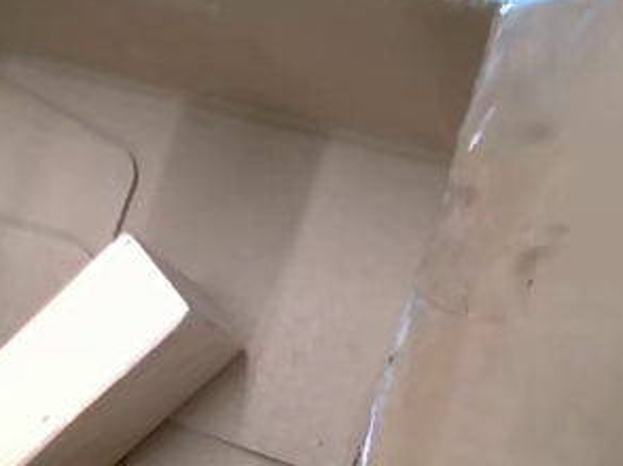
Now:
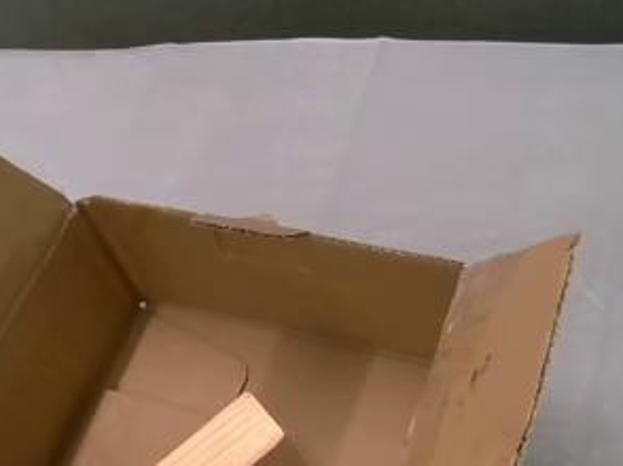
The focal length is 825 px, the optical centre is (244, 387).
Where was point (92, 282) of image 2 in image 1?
out of view
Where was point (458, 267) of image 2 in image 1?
[491, 11]
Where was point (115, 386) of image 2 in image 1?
out of view
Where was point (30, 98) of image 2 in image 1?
out of view
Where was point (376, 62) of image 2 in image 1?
out of view
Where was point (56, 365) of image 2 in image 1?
out of view
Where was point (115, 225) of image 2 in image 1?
out of view
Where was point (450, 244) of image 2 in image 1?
out of view
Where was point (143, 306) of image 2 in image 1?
out of view
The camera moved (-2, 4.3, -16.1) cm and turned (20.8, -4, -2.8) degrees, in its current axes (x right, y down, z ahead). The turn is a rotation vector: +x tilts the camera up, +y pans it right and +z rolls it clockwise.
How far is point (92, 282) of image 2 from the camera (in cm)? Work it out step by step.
Match in image 1: out of view, so can't triangulate
Estimated depth ≈ 50.0 cm
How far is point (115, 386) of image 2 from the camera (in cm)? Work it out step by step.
Match in image 1: out of view, so can't triangulate
Estimated depth ≈ 52.1 cm
